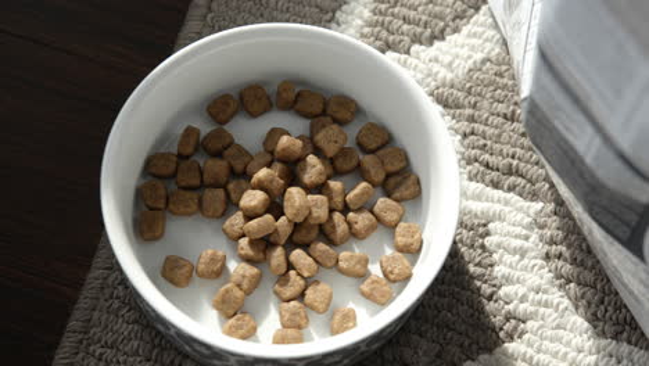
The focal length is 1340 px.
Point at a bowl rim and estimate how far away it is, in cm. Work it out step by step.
Pixel: (255, 347)
Edge pixels: (103, 203), (458, 203)
Size in the image = 458 - 103 = 355 px
Physical size ~ 15.0 cm
Distance from the camera = focal length * physical size / size in the image = 1340 * 15.0 / 355 = 56.6 cm
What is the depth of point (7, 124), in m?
0.669
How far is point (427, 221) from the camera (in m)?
0.609
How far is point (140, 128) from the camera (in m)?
0.607
